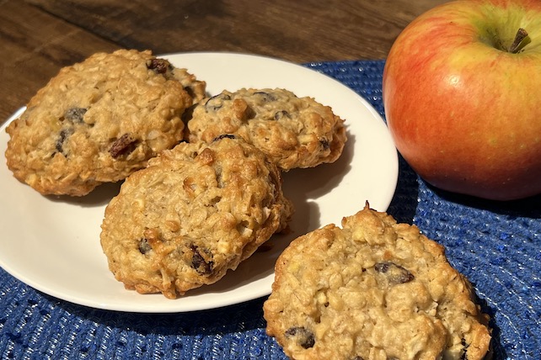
Seen from the camera, the golden brown cookie near (100, 122) lies at a depth of 13.4 inches.
Measured end to end, the golden brown cookie near (100, 122) is approximately 2.8 inches.
